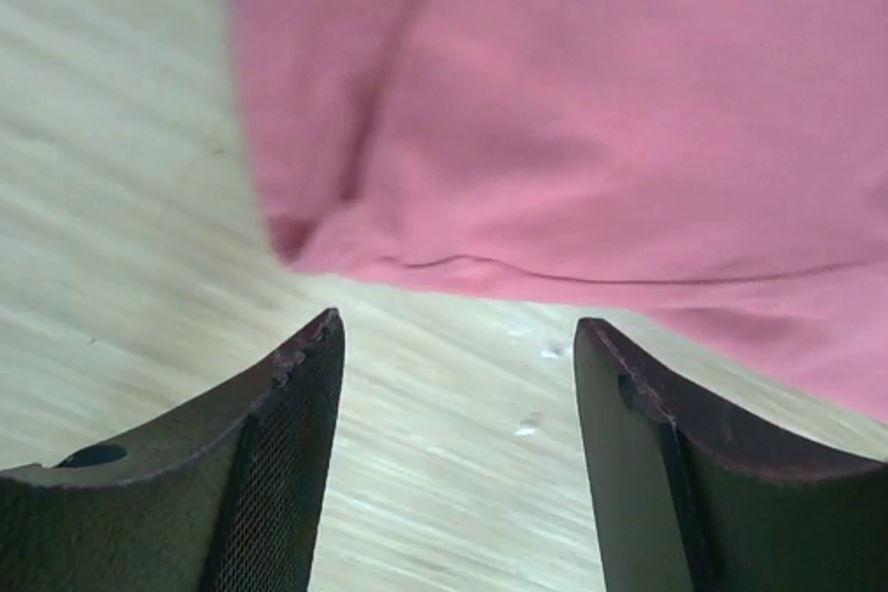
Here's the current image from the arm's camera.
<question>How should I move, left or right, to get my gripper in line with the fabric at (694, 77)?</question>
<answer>right</answer>
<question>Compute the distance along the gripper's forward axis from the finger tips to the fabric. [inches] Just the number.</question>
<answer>4.4</answer>
